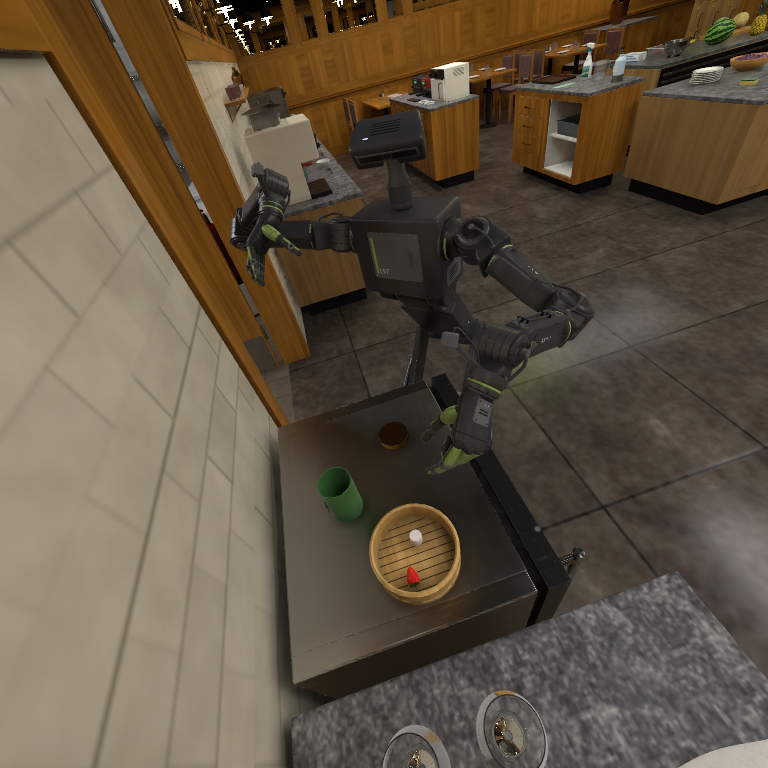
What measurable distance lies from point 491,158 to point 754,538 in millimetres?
5580

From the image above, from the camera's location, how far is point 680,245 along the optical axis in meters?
2.849

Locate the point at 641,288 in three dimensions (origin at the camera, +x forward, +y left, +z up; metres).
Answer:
(2.564, -1.832, 0.679)

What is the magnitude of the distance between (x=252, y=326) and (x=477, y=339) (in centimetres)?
160.8

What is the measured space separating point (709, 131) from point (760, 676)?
12.612ft

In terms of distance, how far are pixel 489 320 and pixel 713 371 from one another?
1.283m

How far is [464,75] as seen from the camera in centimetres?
410.3

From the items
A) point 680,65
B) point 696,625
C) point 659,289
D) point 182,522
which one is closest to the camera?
point 182,522

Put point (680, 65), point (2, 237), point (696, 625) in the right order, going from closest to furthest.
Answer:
point (2, 237)
point (696, 625)
point (680, 65)

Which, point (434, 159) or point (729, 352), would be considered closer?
point (729, 352)

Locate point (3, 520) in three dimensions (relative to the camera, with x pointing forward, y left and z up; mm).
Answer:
(287, 303, -109)

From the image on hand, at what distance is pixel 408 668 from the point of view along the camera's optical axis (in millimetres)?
774

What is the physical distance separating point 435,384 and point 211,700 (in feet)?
2.644

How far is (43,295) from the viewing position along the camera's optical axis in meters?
0.400

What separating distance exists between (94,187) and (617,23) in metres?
10.271

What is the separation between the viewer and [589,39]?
6.899 meters

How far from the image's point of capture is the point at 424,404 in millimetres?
1000

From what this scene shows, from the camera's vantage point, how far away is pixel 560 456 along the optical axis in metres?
1.770

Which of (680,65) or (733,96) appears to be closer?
(733,96)

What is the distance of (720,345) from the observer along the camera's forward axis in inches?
81.49

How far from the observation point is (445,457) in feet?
1.897

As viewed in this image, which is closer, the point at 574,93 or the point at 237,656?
the point at 237,656

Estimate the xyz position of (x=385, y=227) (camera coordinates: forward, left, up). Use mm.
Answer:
(992, -4, 431)
